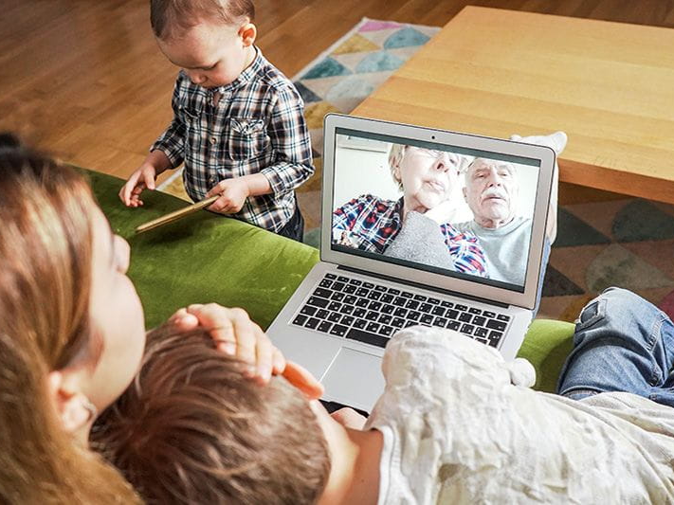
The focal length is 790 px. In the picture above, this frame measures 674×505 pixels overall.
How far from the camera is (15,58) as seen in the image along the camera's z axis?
11.2 ft

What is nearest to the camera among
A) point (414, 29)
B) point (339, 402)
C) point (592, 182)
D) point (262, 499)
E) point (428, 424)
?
point (262, 499)

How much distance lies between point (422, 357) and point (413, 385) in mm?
37

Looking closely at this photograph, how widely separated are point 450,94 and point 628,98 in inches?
14.3

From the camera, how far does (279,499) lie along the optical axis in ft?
2.15

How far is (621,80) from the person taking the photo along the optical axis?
1711 mm

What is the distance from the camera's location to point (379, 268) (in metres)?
1.31

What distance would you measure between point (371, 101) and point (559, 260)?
69 cm

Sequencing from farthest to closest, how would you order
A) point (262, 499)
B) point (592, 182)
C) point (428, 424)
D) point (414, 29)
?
point (414, 29)
point (592, 182)
point (428, 424)
point (262, 499)

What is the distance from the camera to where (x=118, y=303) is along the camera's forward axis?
0.62 meters

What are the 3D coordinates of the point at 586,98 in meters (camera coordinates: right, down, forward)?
(0.52, -0.32, 1.67)

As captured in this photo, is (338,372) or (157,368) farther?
(338,372)

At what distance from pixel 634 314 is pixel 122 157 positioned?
1.90 metres

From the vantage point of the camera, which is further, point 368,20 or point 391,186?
point 368,20

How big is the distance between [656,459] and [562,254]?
3.95ft

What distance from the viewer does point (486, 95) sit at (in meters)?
1.70

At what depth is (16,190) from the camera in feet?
1.80

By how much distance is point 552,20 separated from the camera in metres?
1.99

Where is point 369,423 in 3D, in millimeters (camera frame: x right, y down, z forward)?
(33, 176, 814)

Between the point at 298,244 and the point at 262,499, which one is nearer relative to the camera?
the point at 262,499

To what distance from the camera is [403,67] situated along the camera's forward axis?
1827 millimetres

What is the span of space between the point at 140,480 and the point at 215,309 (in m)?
0.22

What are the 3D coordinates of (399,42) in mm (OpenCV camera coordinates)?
(253, -850, 3200)
